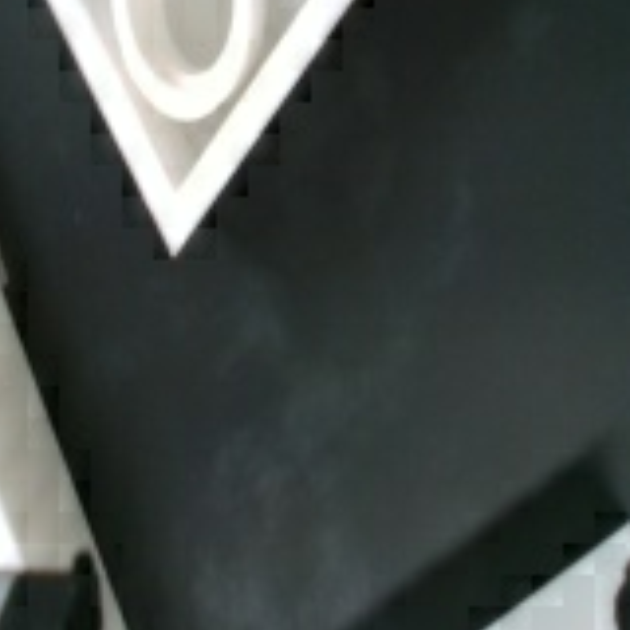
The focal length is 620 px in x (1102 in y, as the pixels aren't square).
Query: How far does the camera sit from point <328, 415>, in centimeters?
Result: 18.7 centimeters
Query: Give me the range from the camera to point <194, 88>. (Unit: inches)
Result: 5.8 inches
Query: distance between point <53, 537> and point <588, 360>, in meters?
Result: 0.157 meters
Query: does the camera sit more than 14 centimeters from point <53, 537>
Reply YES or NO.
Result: YES
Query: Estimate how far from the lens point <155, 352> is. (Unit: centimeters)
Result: 18.7 centimeters
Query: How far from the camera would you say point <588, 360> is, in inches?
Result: 7.1 inches
